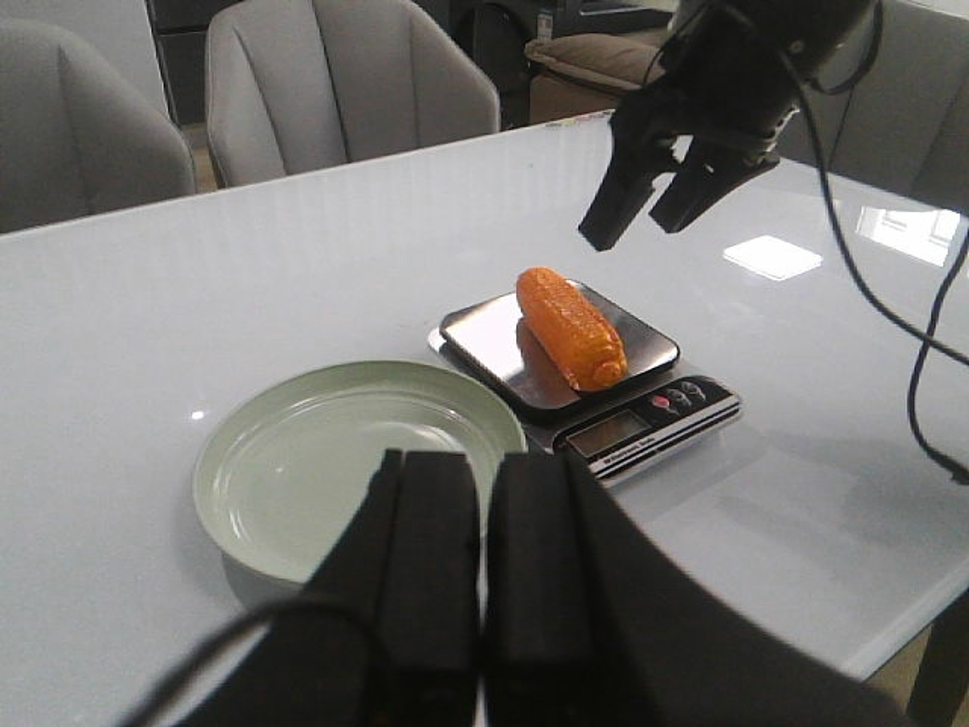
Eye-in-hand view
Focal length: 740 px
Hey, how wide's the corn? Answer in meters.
0.046 metres

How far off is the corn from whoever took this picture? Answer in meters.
0.483 metres

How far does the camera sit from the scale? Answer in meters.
0.483 metres

